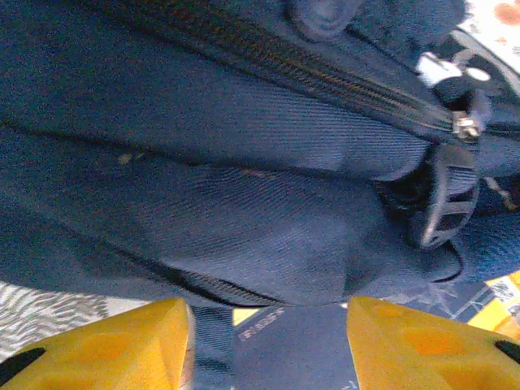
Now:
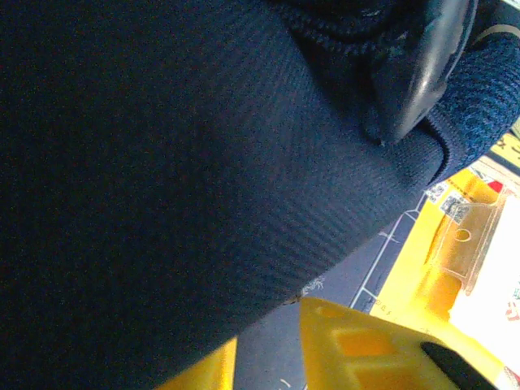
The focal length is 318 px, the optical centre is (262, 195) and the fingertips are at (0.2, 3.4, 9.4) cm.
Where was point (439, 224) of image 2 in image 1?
[502, 321]
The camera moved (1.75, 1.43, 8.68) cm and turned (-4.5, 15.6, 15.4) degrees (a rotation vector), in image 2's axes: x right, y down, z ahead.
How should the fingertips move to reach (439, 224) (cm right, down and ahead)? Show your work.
In image 1: (502, 321)
Lens distortion: small
With the camera's turn undone = (502, 321) rotated by (4.5, -15.6, -15.4) degrees = (401, 231)
Disparity in x = 401 - 439 = -38 px
Pixels from centre = 401 - 262 = 139 px
Depth = (focal length * move right - pixels from centre * move ahead) / disparity = (318 * 1.75 - 139 * 8.68) / (-38) = (556.5 - 1206.52) / (-38) = -650.02 / (-38) = 17.1 cm
Right of the camera = (x - centre x) * depth / focal length = (439 - 262) * 17.1 / 318 = 9.5 cm
Down from the camera = (y - centre y) * depth / focal length = (224 - 195) * 17.1 / 318 = 1.6 cm
From the fingertips = (right, down, depth) - fingertips = (9.5, 1.6, 17.1) - (0.2, 3.4, 9.4) = (9.3, -1.8, 7.7) cm
Between the fingers? no
